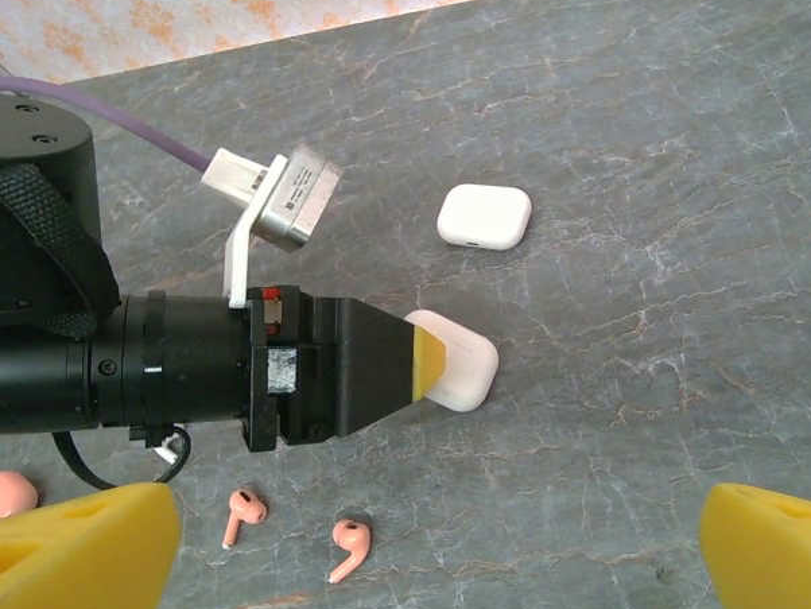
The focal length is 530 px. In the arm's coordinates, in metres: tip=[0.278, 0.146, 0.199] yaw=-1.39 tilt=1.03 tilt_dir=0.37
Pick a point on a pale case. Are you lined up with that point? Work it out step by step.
Pale case: at (465, 375)
Going straight down, the gripper lands at: (561, 581)
Offset right in the picture ≈ -0.036 m
Offset up in the picture ≈ 0.101 m
Picture right, in the arm's axes = (cos(yaw), sin(yaw)) = (cos(-1.39), sin(-1.39)) = (0.180, -0.984)
Picture up, in the arm's axes = (-sin(yaw), cos(yaw)) = (0.984, 0.180)
Move = offset right · picture right + offset up · picture up = -0.036 · (0.180, -0.984) + 0.101 · (0.984, 0.180) = (0.093, 0.054) m
Target = tip + move = (0.278, 0.146) + (0.093, 0.054) = (0.371, 0.200) m
Distance to move = √(0.093² + 0.054²) = 0.108 m
Lined up (within 0.02 m)? 0.108 ≥ 0.02, so no
